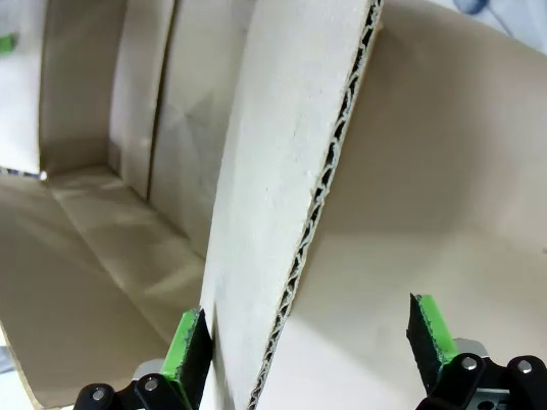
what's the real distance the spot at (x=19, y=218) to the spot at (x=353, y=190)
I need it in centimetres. About 31.2 cm apart.
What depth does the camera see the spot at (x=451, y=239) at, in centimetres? I'd estimate 20.6 cm.
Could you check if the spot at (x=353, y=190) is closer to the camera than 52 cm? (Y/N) Y
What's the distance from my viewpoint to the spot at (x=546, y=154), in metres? Roughly 0.159 m from the viewpoint.
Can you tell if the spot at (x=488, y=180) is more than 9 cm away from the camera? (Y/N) Y
